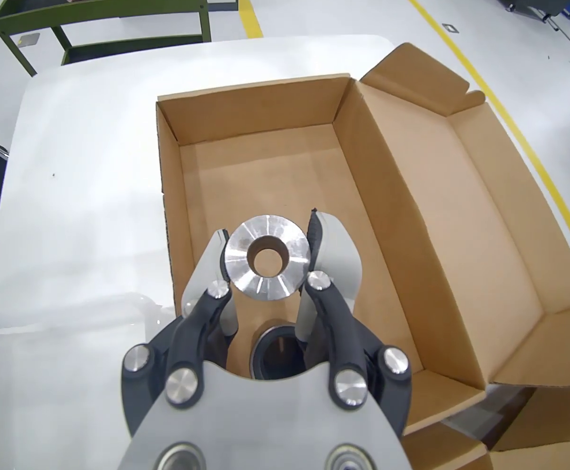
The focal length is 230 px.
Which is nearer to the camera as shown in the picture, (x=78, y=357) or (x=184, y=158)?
(x=78, y=357)

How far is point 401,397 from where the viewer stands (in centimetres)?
6.1

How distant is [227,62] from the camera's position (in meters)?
0.32

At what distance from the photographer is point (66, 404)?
182mm

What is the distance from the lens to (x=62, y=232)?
0.743 ft

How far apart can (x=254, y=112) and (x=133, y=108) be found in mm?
172

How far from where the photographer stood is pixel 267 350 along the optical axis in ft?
0.50

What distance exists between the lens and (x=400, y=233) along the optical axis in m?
0.22

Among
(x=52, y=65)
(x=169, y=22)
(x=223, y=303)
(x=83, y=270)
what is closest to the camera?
(x=223, y=303)

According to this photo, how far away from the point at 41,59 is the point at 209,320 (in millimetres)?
1872

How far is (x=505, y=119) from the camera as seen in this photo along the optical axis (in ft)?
3.85

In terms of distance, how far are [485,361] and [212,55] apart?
1.566 feet

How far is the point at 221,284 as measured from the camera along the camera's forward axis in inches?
3.52

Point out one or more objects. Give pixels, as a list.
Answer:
- silver metal ring [266, 256]

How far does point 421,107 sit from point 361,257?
22.5 cm

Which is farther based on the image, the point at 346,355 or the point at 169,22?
the point at 169,22

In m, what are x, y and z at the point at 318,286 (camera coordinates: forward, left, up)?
(0.088, -0.012, -0.019)

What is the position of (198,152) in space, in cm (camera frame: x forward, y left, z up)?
(26.4, 10.6, 10.0)
